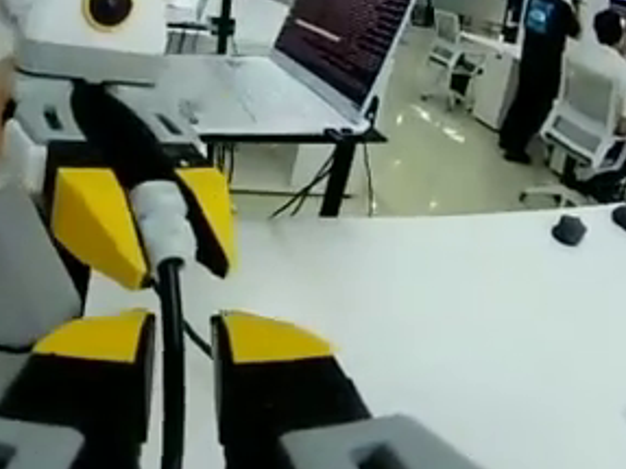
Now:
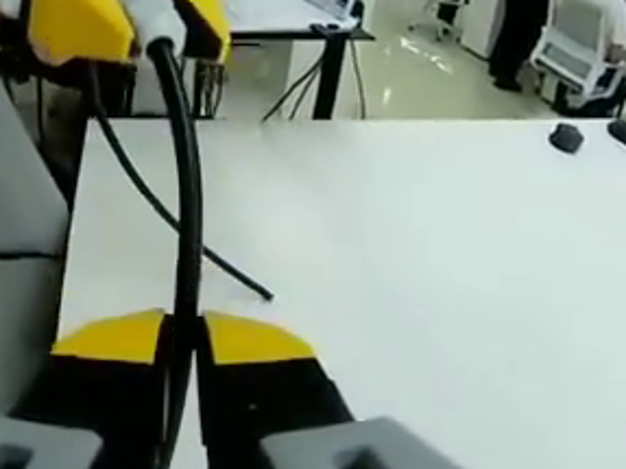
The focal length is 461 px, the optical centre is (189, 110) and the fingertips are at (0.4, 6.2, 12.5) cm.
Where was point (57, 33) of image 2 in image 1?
[74, 241]
